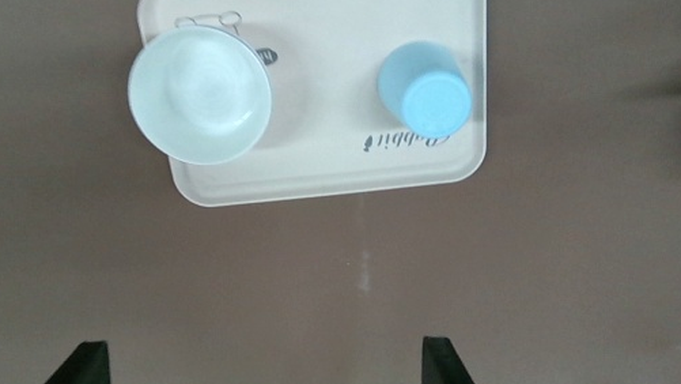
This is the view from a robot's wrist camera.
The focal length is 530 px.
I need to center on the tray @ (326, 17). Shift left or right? right
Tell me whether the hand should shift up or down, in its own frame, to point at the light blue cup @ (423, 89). up
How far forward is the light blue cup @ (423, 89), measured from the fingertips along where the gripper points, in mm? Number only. 240
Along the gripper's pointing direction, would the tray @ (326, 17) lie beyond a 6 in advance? yes
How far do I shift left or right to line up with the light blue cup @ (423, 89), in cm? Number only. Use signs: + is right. 10.1
